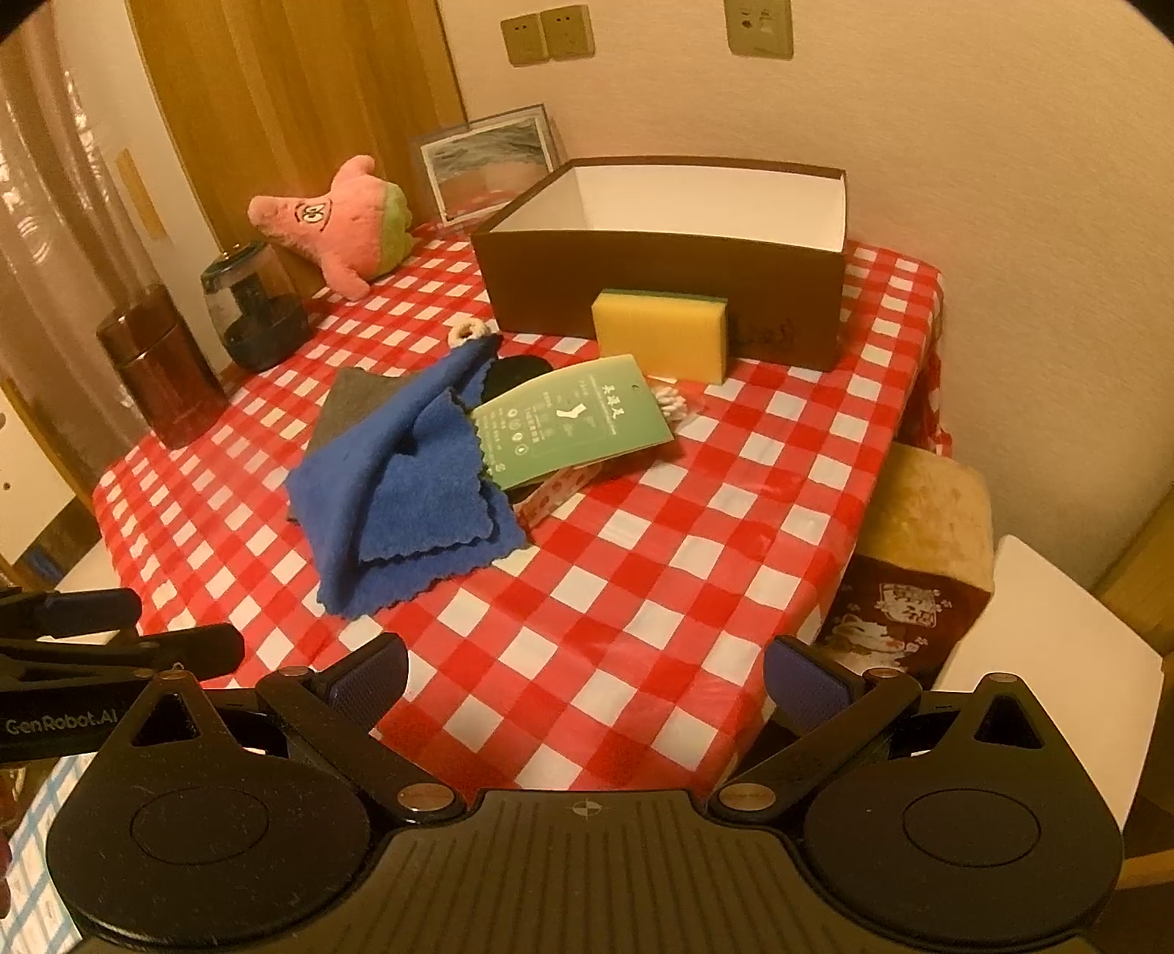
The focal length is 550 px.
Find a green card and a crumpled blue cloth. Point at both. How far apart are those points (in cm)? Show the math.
Green card: at (571, 421), depth ~ 39.4 cm
Crumpled blue cloth: at (412, 492), depth ~ 37.8 cm
Offset across the image ~ 12.5 cm
Depth offset = 39.4 - 37.8 = 1.6 cm
Total distance = sqrt(offset across the image**2 + depth offset**2) = sqrt(12.5**2 + 1.6**2) = 12.6 cm
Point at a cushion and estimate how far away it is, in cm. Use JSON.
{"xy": [916, 528], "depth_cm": 54.8}
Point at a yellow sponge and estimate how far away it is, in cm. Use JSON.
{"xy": [660, 333], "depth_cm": 43.4}
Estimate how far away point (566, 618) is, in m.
0.335
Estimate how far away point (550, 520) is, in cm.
38.9
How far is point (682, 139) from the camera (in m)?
0.638
